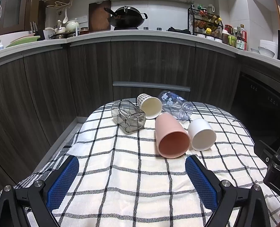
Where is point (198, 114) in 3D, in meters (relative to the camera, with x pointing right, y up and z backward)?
(0.223, -0.002, -0.452)

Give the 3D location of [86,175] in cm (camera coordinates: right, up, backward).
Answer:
(-10.6, -12.3, -21.8)

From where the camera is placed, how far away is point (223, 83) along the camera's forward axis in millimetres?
837

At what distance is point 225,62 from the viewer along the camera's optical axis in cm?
75.7

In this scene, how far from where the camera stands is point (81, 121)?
3.792 feet

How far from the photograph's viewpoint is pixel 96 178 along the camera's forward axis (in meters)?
0.217

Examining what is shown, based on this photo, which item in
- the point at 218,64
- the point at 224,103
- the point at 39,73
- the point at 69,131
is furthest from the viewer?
the point at 69,131

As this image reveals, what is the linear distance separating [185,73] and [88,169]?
0.855 m

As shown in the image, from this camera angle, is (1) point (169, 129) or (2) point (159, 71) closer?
(1) point (169, 129)

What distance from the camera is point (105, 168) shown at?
24.0 centimetres

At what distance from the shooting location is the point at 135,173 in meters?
0.237

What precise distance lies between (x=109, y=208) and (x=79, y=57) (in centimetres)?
99.1

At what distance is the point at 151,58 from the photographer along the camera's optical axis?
2.716 ft

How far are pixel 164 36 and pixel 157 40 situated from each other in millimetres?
55

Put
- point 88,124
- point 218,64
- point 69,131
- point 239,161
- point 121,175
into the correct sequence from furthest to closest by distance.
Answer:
point 69,131 → point 218,64 → point 88,124 → point 239,161 → point 121,175

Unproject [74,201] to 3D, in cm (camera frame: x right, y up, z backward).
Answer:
(-11.2, -15.3, -16.4)

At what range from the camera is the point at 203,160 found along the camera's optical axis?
0.873 ft

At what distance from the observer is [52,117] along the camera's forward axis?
2.527ft

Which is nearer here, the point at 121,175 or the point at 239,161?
the point at 121,175

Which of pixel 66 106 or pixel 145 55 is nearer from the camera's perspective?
pixel 145 55

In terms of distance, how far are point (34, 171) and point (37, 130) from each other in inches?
10.72

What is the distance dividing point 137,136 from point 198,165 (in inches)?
10.00

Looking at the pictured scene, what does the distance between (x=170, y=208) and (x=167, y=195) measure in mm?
28
